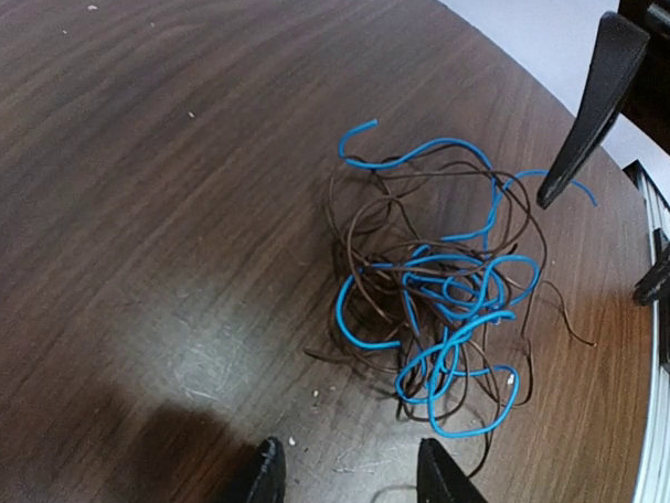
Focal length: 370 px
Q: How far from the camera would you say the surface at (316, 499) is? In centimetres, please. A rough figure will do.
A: 12 centimetres
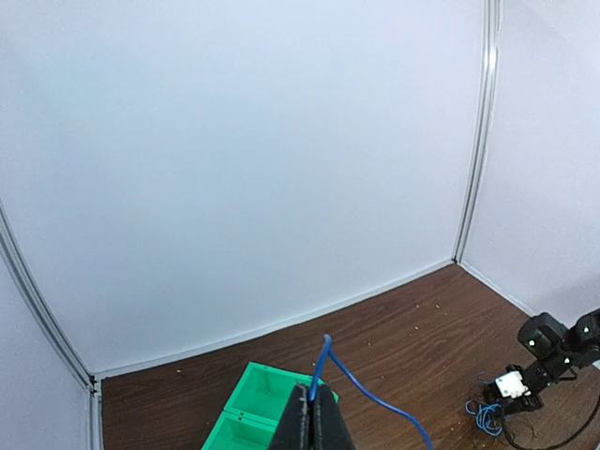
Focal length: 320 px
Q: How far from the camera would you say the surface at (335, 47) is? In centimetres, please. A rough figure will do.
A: 55 centimetres
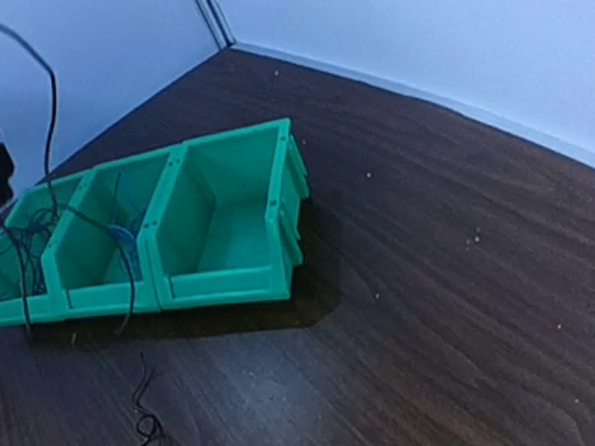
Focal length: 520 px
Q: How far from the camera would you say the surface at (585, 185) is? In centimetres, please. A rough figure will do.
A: 43 centimetres
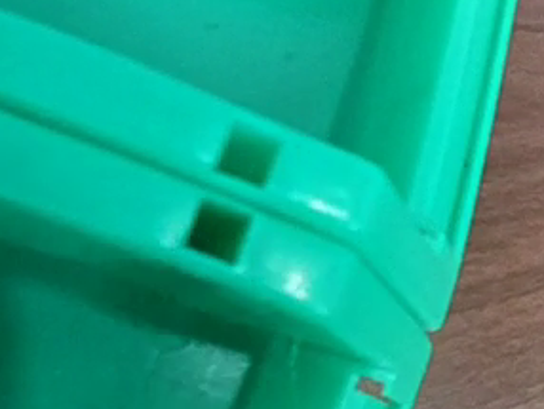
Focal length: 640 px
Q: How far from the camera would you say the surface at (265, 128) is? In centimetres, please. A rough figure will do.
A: 8 centimetres
